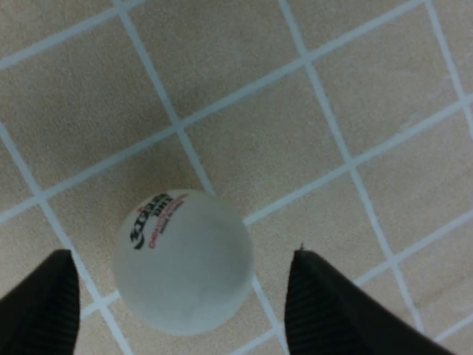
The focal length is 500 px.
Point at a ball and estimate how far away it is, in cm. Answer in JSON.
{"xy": [183, 255], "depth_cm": 12.7}
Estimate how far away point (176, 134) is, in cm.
15.8
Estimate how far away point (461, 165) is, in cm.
18.1
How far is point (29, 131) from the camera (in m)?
0.148
